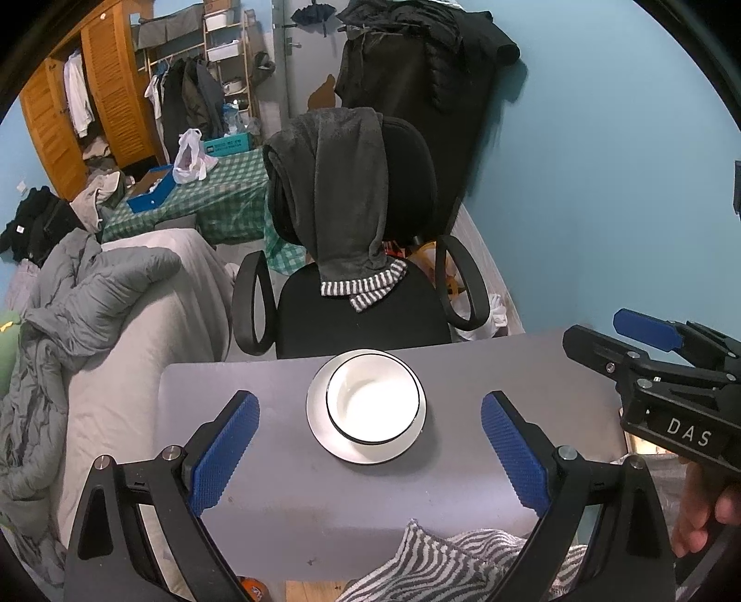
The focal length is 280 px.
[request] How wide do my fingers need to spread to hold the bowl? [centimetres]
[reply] 10.9
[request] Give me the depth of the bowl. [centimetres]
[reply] 32.7
